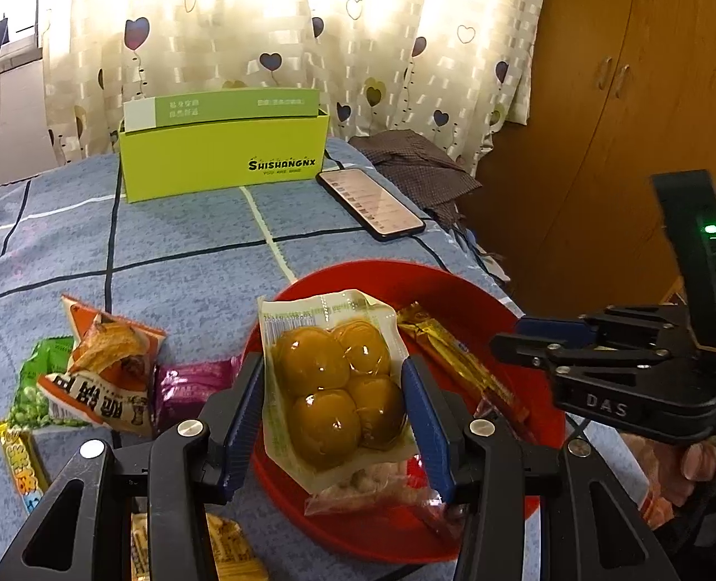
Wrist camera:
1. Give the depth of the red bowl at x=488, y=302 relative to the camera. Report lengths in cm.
About 26.5 centimetres
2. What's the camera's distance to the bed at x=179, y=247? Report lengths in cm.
About 30.6 centimetres
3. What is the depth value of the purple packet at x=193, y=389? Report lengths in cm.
About 17.9 centimetres
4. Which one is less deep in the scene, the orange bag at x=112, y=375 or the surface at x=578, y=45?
The orange bag at x=112, y=375
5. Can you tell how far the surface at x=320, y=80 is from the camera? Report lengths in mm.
About 681 millimetres
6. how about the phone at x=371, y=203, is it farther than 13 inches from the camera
Yep
